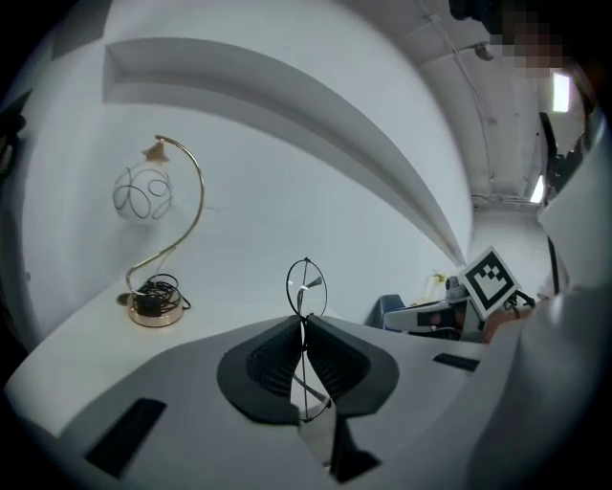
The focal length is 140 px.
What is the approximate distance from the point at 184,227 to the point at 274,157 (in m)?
0.348

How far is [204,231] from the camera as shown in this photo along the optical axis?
0.366 meters

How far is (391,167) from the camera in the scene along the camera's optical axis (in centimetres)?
59.4

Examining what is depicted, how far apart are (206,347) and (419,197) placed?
111.4 centimetres

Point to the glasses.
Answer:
(306,287)

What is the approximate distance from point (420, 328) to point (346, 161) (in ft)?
1.993

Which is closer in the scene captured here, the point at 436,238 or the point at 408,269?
the point at 408,269

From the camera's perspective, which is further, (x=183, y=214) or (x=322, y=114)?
(x=322, y=114)

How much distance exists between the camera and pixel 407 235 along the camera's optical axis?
85.2 centimetres

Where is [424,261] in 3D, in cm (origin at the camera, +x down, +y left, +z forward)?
(14.1, -105.1, 107.2)

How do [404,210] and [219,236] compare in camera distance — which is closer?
[219,236]

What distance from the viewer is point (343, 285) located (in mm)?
642

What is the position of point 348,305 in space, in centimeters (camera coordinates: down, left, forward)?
(30.3, -21.5, 68.3)

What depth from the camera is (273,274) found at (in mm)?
484

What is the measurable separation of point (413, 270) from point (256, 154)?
126.1 cm

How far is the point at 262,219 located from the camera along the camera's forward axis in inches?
17.27

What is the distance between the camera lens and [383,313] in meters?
0.750

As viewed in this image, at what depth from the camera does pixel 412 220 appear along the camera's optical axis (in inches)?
33.82
